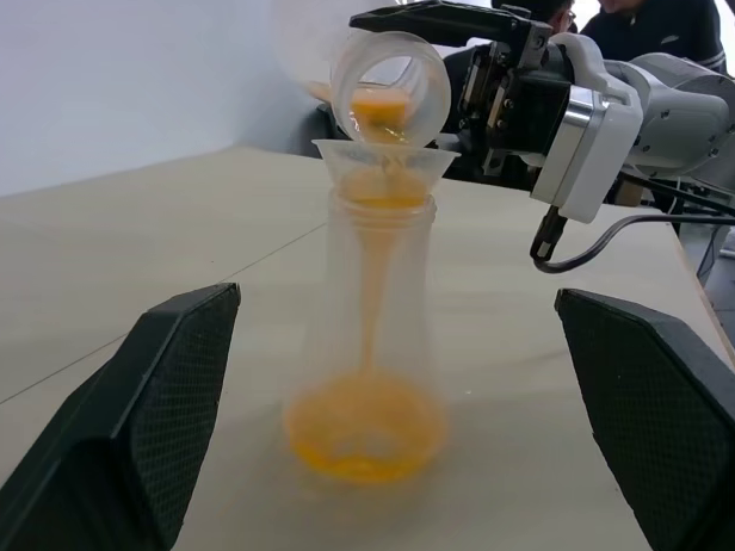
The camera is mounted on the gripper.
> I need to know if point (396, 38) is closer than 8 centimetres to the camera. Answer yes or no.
no
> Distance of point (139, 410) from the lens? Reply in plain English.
The camera is 6.0 centimetres from point (139, 410).
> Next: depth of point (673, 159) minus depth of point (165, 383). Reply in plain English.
19.4 centimetres farther.
